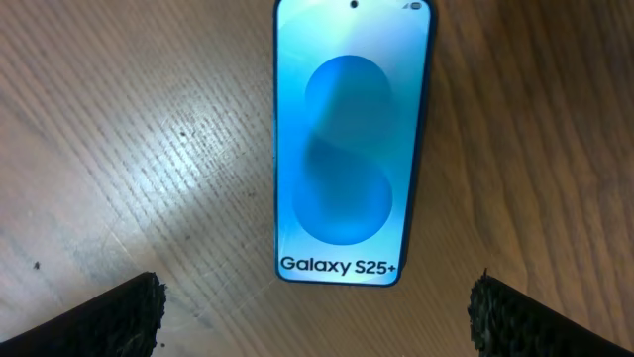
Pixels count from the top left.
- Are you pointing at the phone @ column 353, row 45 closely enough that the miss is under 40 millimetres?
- no
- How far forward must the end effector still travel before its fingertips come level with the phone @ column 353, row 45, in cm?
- 9.8 centimetres
